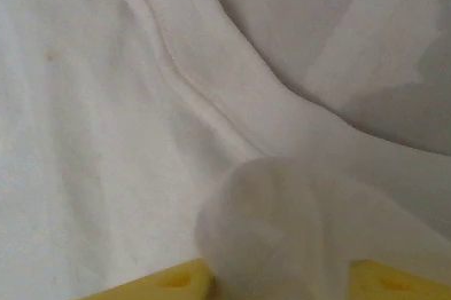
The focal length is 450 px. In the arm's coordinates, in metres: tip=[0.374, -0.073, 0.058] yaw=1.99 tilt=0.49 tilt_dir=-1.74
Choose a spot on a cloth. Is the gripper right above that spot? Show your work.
Cloth: pixel (92, 92)
Going straight down, the gripper lands at: (286, 281)
Error right in the picture: about -0.093 m
Error up in the picture: about 0.029 m
Picture right, in the arm's axes = (cos(yaw), sin(yaw)) = (cos(1.99), sin(1.99)) = (-0.407, 0.913)
Picture up, in the arm's axes = (-sin(yaw), cos(yaw)) = (-0.913, -0.407)
Move = error right * picture right + error up * picture up = -0.093 * (-0.407, 0.913) + 0.029 * (-0.913, -0.407) = (0.011, -0.097) m
Target = tip + move = (0.374, -0.073) + (0.011, -0.097) = (0.385, -0.170) m
Length of the move = sqrt(0.011^2 + (-0.097)^2) = 0.098 m
Lined up (within 0.02 m)? 0.098 >= 0.02, so no
